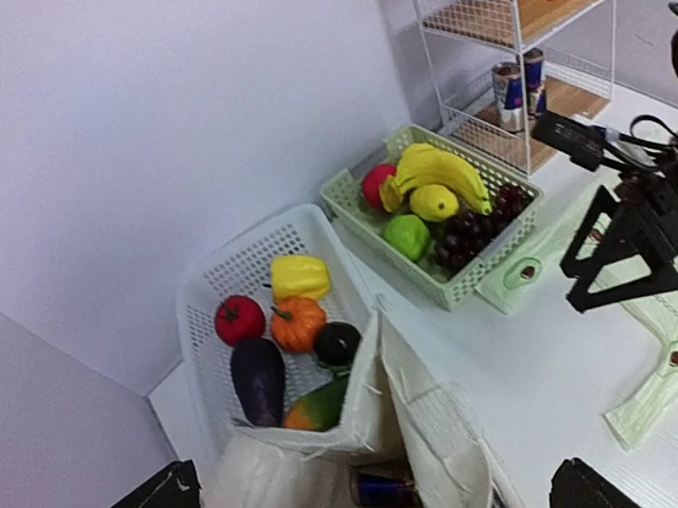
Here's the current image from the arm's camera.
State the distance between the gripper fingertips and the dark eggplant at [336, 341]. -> approx 0.434 meters
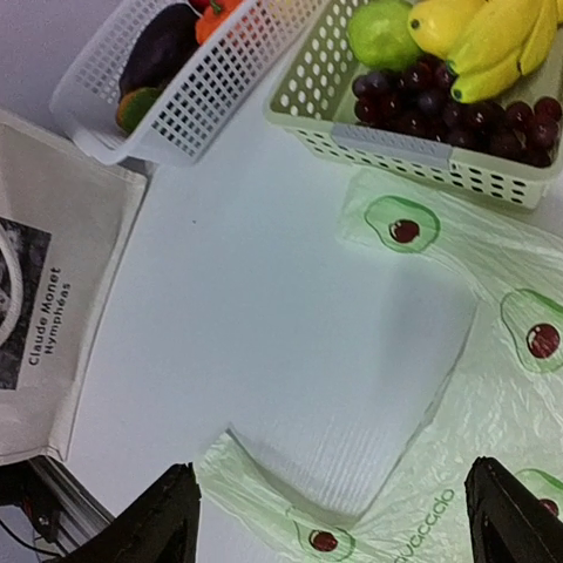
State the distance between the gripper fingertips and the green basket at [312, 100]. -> approx 0.298 meters
